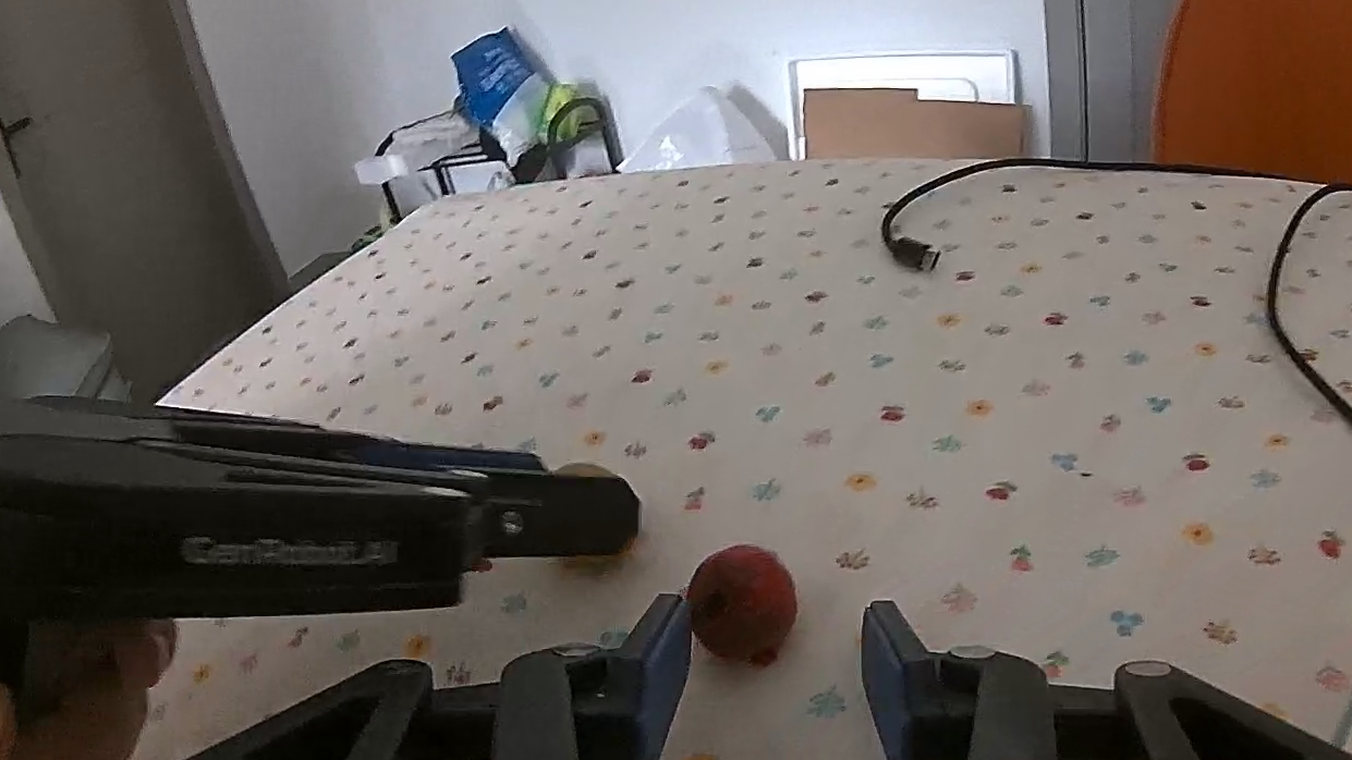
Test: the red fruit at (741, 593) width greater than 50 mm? no
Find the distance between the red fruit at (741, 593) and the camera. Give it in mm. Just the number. 162
